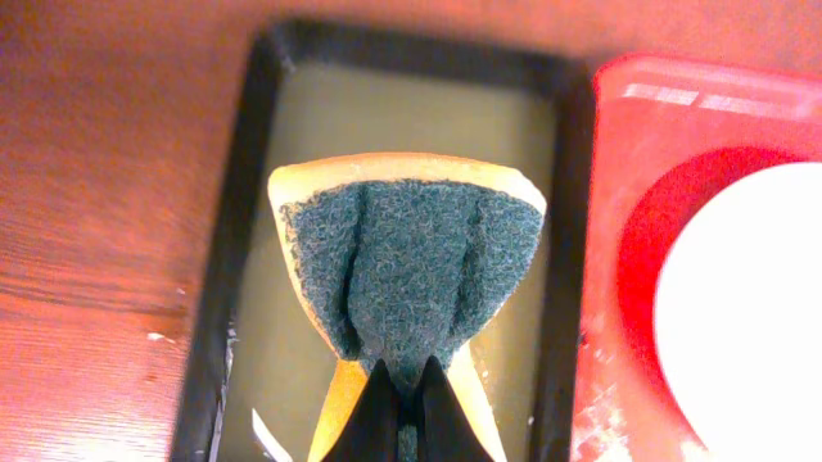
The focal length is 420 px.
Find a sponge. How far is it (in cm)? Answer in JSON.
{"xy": [409, 229], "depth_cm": 8.5}
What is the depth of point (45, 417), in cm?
22.9
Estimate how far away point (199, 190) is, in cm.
24.9
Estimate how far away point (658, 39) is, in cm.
27.7
